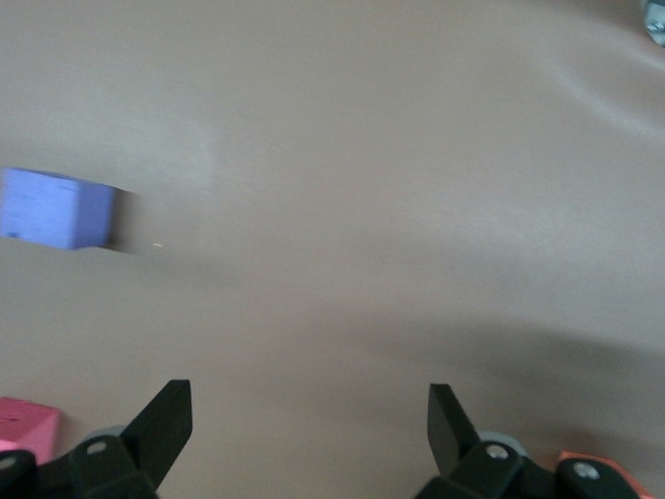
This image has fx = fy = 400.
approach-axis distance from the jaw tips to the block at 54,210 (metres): 0.179
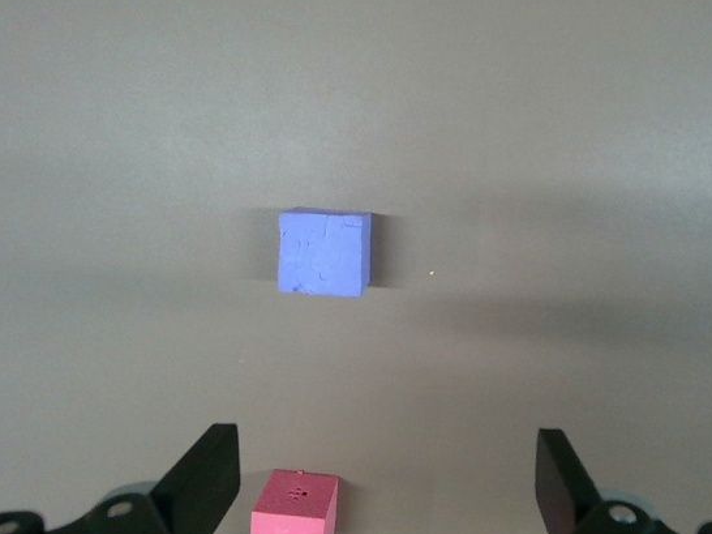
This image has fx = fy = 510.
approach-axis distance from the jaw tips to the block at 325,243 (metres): 0.204
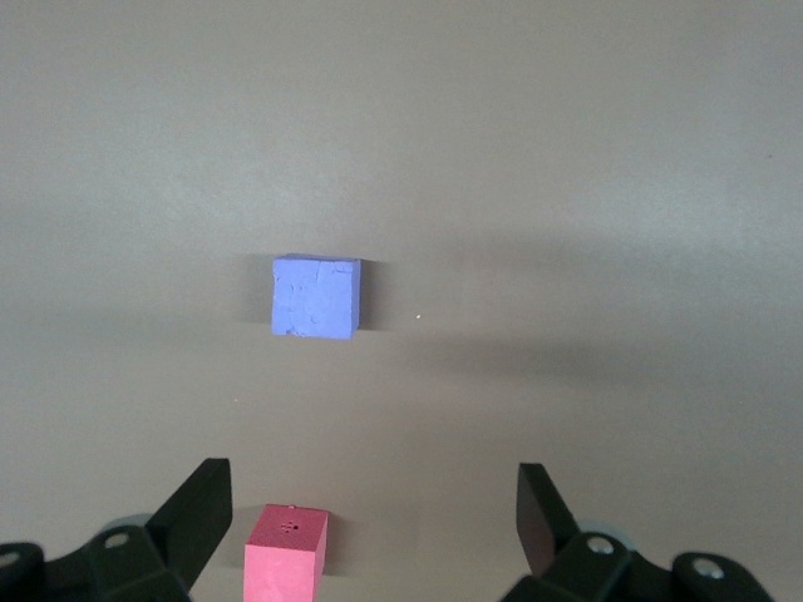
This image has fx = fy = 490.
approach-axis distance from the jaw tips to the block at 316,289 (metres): 0.207
